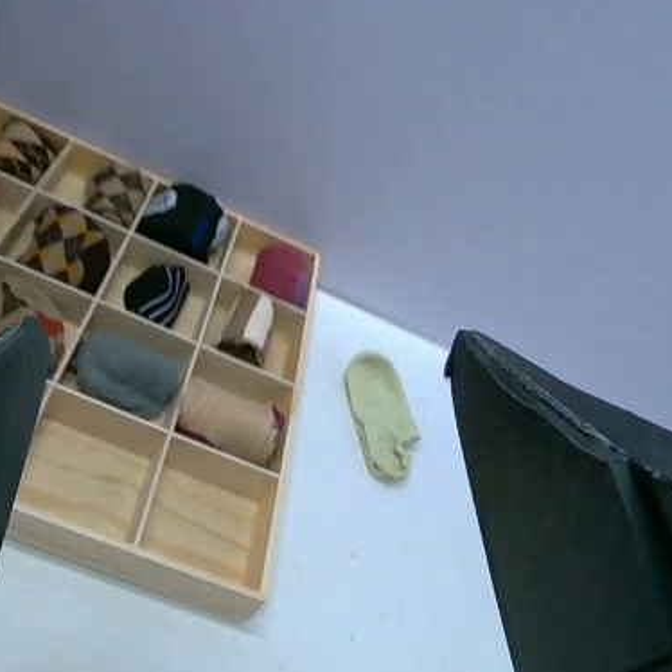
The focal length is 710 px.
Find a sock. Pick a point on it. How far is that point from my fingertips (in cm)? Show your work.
Where the fingertips would meet: at (247, 341), depth ≈ 14.9 cm
Sock: at (376, 396), depth ≈ 81.2 cm
Forward = object depth - fingertip depth = 81.2 - 14.9 = 66.3 cm
Right of the fingertips ≈ 12.2 cm
Down from the fingertips ≈ 14.2 cm
Straight-line distance = √(forward² + right² + down²) = √(66.3² + 12.2² + 14.2²) = 68.9 cm
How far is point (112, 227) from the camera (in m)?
0.754
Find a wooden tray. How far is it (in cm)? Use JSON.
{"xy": [124, 496], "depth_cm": 60.8}
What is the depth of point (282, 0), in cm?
69.9
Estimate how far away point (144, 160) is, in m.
0.851
